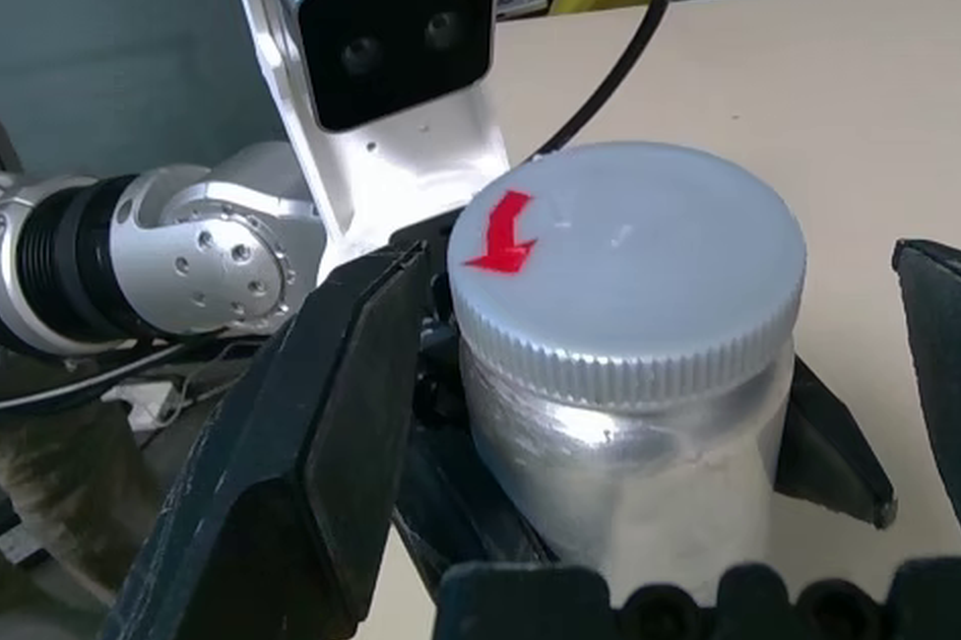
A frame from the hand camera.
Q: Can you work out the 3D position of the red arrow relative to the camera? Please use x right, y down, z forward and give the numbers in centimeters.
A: (-1.4, 0.5, 12.3)
